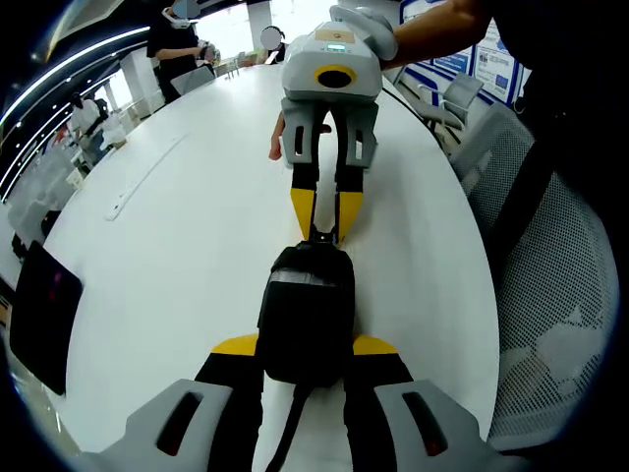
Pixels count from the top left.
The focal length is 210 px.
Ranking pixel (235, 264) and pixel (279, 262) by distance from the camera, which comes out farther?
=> pixel (235, 264)
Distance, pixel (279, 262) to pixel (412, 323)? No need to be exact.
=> ~136 mm
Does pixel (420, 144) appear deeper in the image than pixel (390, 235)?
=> yes
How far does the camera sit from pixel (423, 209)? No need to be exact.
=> ~228 mm
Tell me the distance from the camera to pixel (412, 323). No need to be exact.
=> ~156 mm
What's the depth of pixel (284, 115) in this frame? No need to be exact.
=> ~152 mm
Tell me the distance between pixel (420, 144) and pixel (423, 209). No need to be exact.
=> ~186 mm
